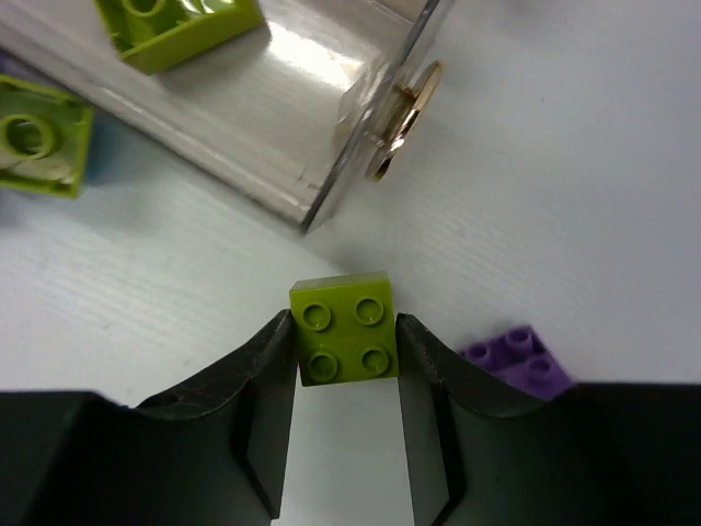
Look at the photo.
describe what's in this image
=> A black gripper holds a green toy brick above a pale surface, with a purple brick, another green brick and a clear container with a gold knob and a green brick inside nearby.
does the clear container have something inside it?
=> Yes, there is a block inside it.
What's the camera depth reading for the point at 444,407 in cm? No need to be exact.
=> Approximately 7 cm
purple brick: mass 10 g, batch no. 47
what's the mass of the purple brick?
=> 10 g
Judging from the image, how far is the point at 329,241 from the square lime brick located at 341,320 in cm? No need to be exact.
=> Approximately 4 cm
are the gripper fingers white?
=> No, the gripper fingers are black.
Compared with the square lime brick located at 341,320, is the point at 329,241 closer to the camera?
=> No
